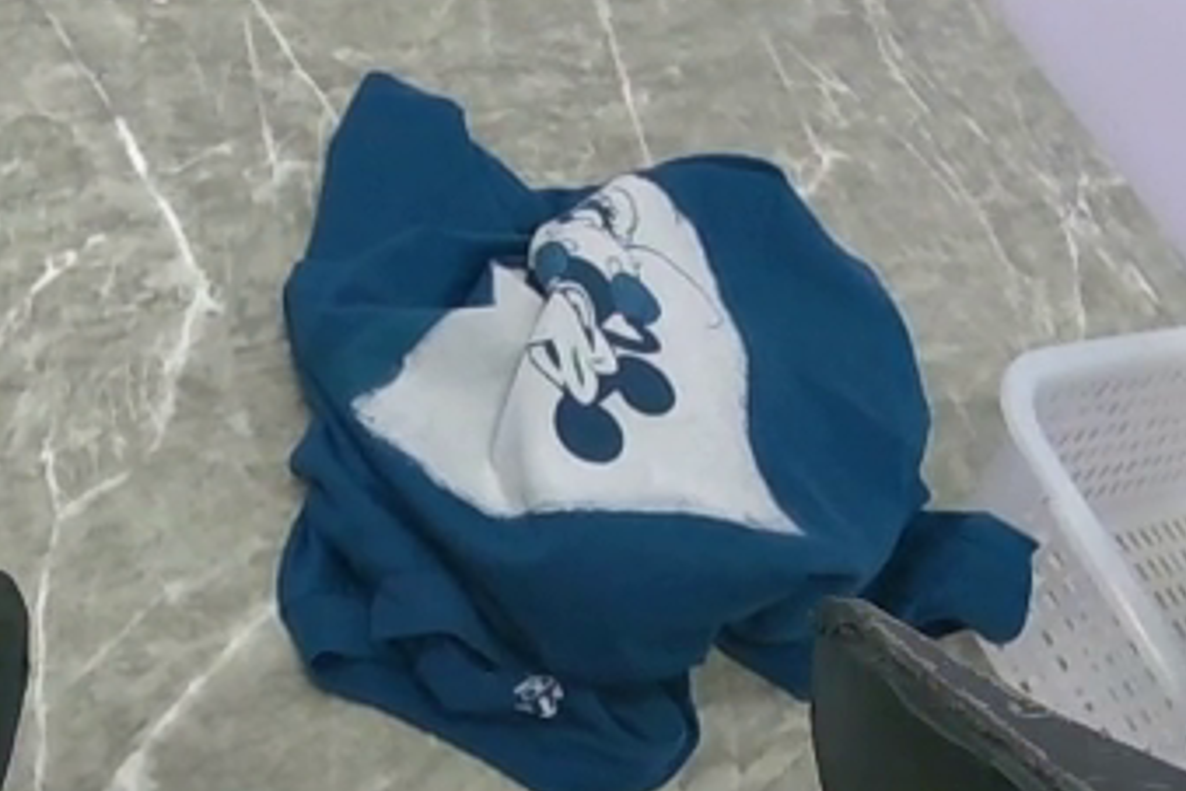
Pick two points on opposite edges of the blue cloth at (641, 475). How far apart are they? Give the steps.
Real span ≈ 26.5 cm
Edges: (310, 400), (1026, 564)
Span in the image = √((1026 − 310)² + (564 − 400)²) = 735 px
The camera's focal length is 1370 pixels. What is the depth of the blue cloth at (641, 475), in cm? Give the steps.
Depth = focal length × real span ÷ span in the image = 1370 × 26.5 ÷ 735 = 49.4 cm
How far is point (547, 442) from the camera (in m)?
0.445
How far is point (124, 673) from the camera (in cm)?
42.9
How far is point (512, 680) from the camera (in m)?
0.451
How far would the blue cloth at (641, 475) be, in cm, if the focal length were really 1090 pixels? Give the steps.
Depth = focal length × real span ÷ span in the image = 1090 × 26.5 ÷ 735 = 39.3 cm
